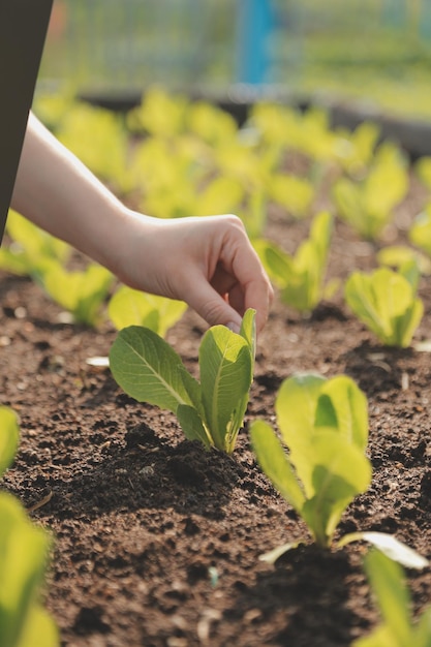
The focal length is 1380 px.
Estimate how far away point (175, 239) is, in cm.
93.1
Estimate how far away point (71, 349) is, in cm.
114.4
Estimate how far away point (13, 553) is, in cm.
63.7
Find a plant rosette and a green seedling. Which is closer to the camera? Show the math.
Plant rosette: at (183, 390), depth ~ 89.7 cm
Green seedling: at (320, 458), depth ~ 73.1 cm
Comparison: 73.1 < 89.7
Closer: green seedling
